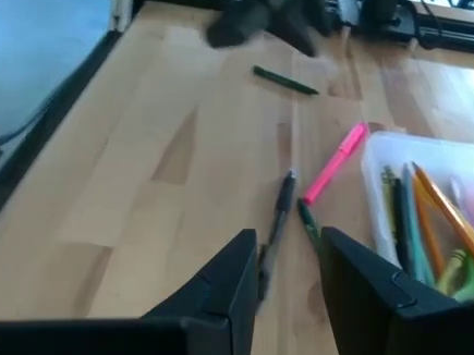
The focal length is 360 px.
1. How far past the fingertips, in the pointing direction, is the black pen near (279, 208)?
17.9 centimetres forward.
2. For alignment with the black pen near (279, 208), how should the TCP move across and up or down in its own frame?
1.2 centimetres right and 7.1 centimetres down.
